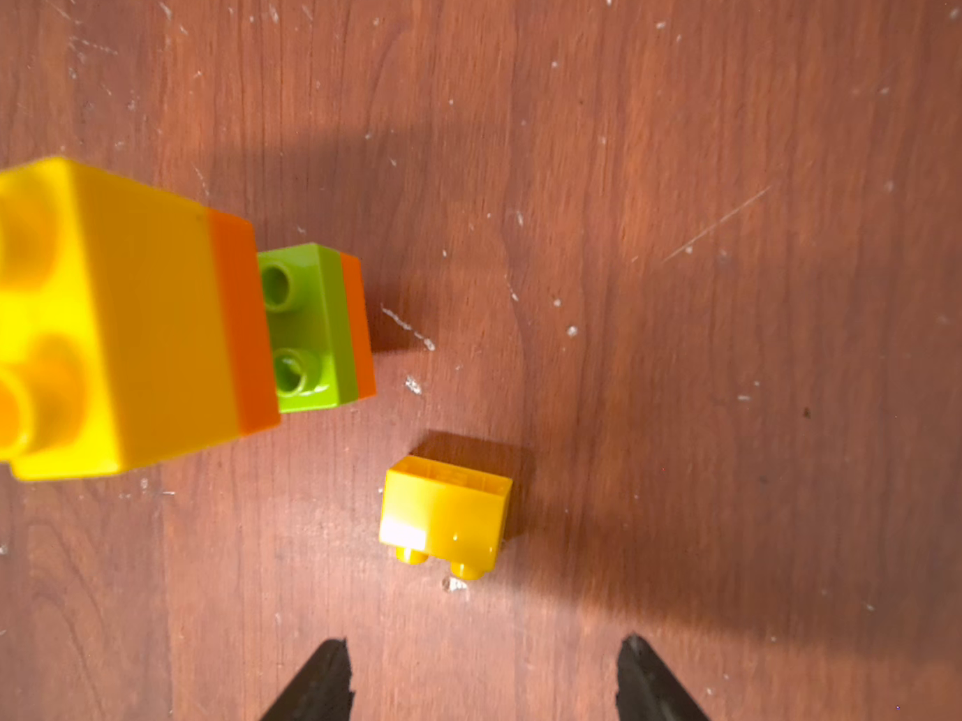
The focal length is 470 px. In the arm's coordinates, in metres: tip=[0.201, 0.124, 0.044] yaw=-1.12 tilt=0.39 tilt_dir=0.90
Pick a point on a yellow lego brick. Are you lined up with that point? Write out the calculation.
Yellow lego brick: pixel (446, 505)
Going straight down, the gripper lands at: (512, 580)
Offset right in the picture ≈ -0.015 m
Offset up in the picture ≈ 0.024 m
Picture right, in the arm's axes = (cos(yaw), sin(yaw)) = (cos(-1.12), sin(-1.12)) = (0.436, -0.900)
Picture up, in the arm's axes = (-sin(yaw), cos(yaw)) = (0.900, 0.436)
Move = offset right · picture right + offset up · picture up = -0.015 · (0.436, -0.900) + 0.024 · (0.900, 0.436) = (0.015, 0.024) m
Goal = tip + move = (0.201, 0.124) + (0.015, 0.024) = (0.216, 0.148) m
Length of the move = √(0.015² + 0.024²) = 0.028 m
Lined up (within 0.02 m)? 0.028 ≥ 0.02, so no
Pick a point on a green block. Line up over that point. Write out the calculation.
Green block: pixel (301, 270)
Going straight down, the gripper lands at: (512, 580)
Offset right in the picture ≈ -0.039 m
Offset up in the picture ≈ 0.074 m
Picture right, in the arm's axes = (cos(yaw), sin(yaw)) = (cos(-1.12), sin(-1.12)) = (0.436, -0.900)
Picture up, in the arm's axes = (-sin(yaw), cos(yaw)) = (0.900, 0.436)
Move = offset right · picture right + offset up · picture up = -0.039 · (0.436, -0.900) + 0.074 · (0.900, 0.436) = (0.050, 0.067) m
Goal = tip + move = (0.201, 0.124) + (0.050, 0.067) = (0.251, 0.191) m
Length of the move = √(0.050² + 0.067²) = 0.084 m
Already lined up (within 0.02 m)? 0.084 ≥ 0.02, so no
